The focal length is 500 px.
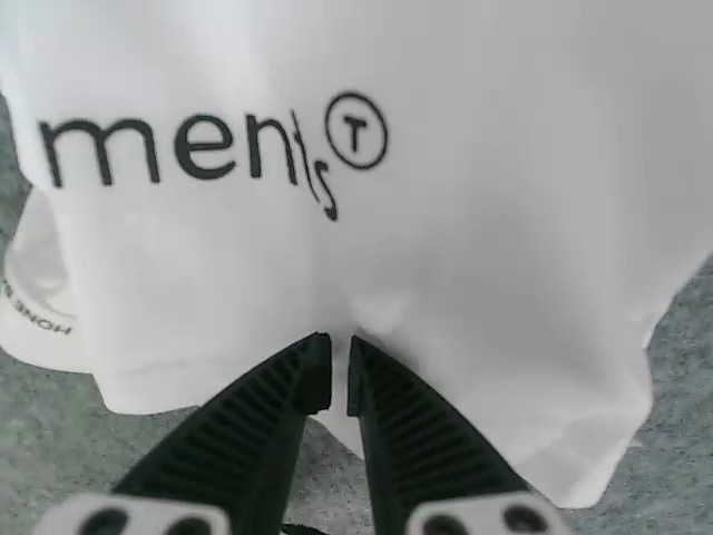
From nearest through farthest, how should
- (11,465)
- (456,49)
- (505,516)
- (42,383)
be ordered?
(505,516) → (456,49) → (42,383) → (11,465)

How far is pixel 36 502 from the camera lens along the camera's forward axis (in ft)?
0.897

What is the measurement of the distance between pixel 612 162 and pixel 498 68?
39 mm

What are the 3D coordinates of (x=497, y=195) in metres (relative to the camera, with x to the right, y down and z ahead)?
(0.035, -0.020, 0.135)

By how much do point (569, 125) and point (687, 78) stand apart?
1.22 inches

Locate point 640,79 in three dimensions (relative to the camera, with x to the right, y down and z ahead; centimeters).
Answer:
(6.8, -4.7, 12.6)

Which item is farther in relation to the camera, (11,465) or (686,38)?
(11,465)

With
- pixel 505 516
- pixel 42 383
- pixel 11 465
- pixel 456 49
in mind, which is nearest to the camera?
pixel 505 516

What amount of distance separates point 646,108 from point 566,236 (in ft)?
0.123

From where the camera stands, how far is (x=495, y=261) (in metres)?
0.142

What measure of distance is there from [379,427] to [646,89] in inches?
4.19

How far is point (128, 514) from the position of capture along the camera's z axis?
71 mm

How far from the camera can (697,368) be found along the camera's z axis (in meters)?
0.183

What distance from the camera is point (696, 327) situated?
0.567 ft

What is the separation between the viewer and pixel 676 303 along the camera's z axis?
0.169 m

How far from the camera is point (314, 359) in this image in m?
0.120

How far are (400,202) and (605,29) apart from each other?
0.064 m

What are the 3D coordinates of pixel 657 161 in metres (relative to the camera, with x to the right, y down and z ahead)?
(0.077, -0.028, 0.133)

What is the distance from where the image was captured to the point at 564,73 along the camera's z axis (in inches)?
4.93

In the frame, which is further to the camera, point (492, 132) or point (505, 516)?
point (492, 132)

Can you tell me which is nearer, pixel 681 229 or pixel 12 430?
pixel 681 229

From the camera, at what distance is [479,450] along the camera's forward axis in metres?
0.092

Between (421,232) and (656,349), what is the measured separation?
0.104 m
